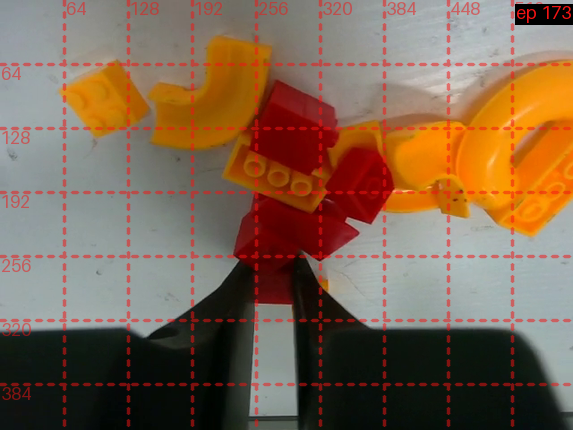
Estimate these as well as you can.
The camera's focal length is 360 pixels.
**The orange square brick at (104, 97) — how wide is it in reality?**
1.8 centimetres

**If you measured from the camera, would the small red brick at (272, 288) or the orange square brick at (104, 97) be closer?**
the orange square brick

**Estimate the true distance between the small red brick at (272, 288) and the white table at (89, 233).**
8.0 centimetres

